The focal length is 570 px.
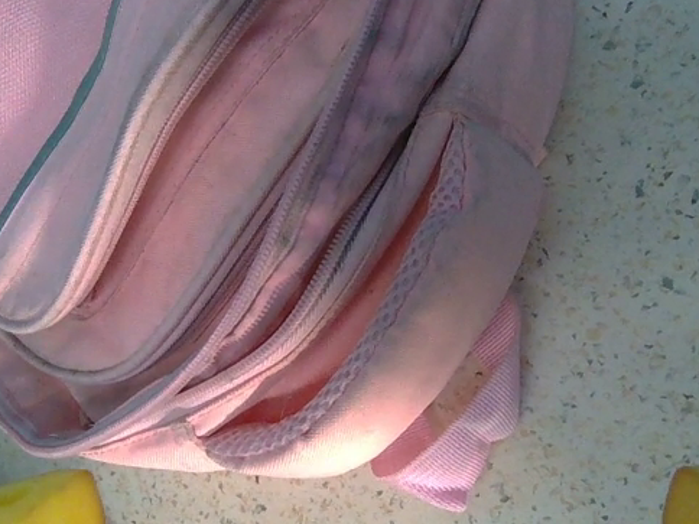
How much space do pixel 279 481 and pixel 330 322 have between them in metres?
0.098

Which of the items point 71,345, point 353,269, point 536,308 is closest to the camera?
point 353,269

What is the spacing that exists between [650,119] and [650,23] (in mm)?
33

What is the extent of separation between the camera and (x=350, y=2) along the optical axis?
16.6 cm

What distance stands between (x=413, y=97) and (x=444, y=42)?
0.018 m

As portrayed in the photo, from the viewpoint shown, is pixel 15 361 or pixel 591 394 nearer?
pixel 591 394

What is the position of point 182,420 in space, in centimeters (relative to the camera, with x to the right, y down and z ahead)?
(-5.3, 5.1, 18.1)

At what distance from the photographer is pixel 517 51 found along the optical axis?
17.2 centimetres

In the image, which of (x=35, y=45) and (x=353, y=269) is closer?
(x=353, y=269)

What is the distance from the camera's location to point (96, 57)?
211 millimetres

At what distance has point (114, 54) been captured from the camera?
193 mm

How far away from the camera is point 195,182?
0.600 feet

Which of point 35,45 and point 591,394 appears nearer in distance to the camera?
point 591,394

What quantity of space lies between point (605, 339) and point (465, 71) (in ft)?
0.309

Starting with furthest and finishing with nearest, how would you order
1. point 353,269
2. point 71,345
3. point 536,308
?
point 71,345
point 536,308
point 353,269

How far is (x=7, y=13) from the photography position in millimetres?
240

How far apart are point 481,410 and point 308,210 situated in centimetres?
8.5

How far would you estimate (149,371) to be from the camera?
0.679ft

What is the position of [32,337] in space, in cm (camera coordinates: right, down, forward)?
(-13.2, 3.2, 23.9)

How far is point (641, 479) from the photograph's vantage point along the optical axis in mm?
164

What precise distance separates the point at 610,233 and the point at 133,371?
0.569 ft

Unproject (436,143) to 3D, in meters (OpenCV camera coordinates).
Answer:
(0.024, -0.032, 0.156)

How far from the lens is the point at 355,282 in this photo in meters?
0.161
